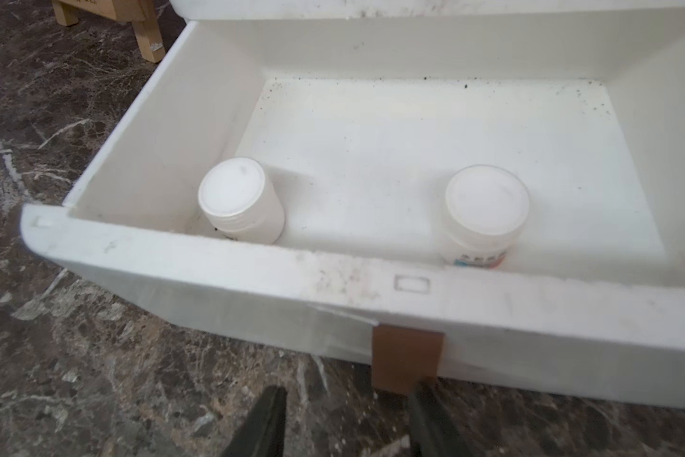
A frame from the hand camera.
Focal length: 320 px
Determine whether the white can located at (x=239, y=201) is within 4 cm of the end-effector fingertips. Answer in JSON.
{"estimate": false}
